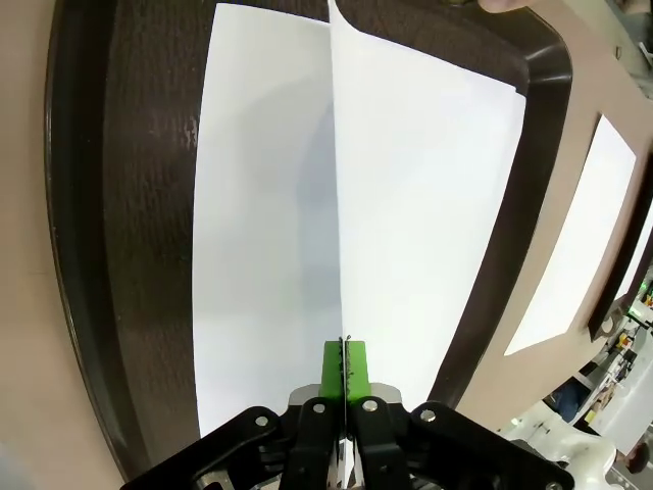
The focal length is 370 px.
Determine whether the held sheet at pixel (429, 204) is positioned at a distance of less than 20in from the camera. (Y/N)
Y
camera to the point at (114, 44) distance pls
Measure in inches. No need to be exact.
4in
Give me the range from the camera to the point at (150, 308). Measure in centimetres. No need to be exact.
16cm
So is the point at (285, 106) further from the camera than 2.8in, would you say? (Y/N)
Y
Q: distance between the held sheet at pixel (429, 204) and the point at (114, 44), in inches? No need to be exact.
7in
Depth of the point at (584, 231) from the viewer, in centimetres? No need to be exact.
37cm
